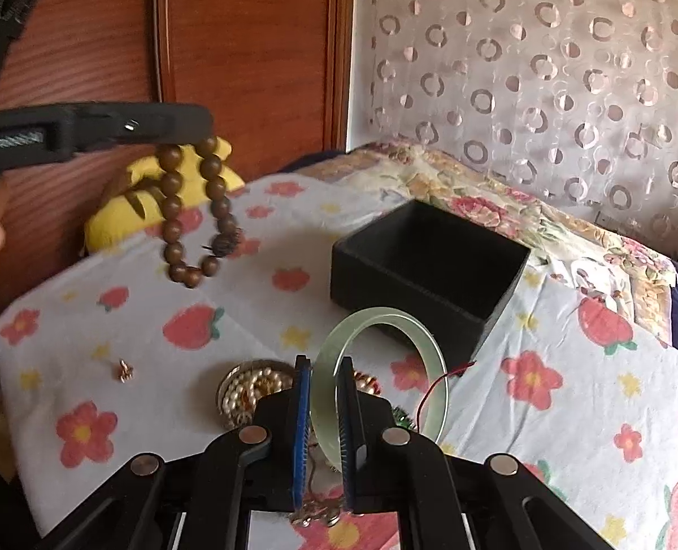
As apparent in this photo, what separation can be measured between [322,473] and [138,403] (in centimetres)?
13.4

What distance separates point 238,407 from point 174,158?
0.497 ft

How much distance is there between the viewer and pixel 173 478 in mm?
63

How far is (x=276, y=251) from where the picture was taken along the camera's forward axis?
1.154 feet

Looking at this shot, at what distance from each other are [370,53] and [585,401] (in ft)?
7.523

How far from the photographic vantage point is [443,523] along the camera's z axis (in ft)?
0.162

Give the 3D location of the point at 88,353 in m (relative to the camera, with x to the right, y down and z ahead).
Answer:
(-0.204, 0.064, 0.226)

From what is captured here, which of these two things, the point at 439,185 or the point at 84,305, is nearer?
the point at 84,305

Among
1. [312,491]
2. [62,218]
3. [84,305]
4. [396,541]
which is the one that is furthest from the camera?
[62,218]

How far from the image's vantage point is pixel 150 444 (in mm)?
177

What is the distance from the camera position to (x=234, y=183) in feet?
2.447

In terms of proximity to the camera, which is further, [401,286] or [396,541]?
[401,286]

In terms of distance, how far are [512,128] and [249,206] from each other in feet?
5.995

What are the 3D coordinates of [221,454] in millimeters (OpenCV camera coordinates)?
(-26, 40, 67)

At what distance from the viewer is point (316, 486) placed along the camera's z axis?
0.169m

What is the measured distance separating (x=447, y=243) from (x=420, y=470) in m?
0.280

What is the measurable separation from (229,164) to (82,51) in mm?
582

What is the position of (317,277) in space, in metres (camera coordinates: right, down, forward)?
(-0.019, 0.003, 0.320)

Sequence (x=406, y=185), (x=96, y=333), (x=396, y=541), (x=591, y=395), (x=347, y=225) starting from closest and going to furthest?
(x=396, y=541)
(x=591, y=395)
(x=96, y=333)
(x=347, y=225)
(x=406, y=185)

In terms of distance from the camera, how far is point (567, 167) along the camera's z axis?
1.585 meters

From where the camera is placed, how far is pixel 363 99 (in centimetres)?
213.2

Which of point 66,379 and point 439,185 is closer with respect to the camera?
point 66,379

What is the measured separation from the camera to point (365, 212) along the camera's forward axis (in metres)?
0.426
